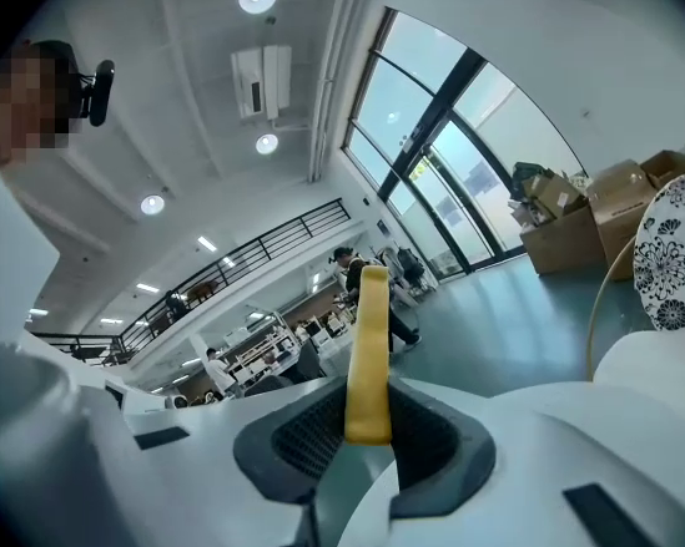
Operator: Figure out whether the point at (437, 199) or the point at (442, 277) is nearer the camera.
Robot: the point at (437, 199)
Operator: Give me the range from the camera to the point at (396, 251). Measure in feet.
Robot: 13.5 ft
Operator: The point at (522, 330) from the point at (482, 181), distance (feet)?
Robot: 7.6 ft
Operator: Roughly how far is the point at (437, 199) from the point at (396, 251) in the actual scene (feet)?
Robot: 4.6 ft
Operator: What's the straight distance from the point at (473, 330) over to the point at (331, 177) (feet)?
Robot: 17.4 ft
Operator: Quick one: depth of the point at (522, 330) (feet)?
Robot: 3.5 ft
